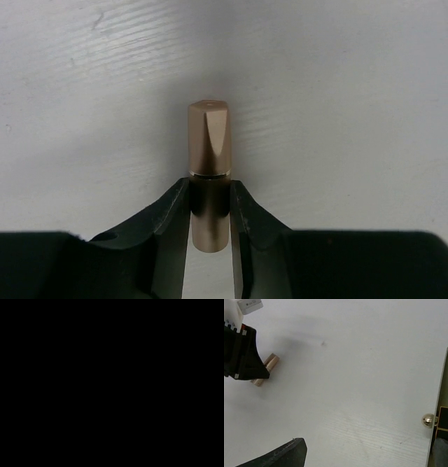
Only counting the approach direction, the round metal knob at (x=428, y=420) is forward of the fingertip plane by 126 mm.
The off-center distance of the round metal knob at (x=428, y=420) from the gripper centerline is 88 mm right.
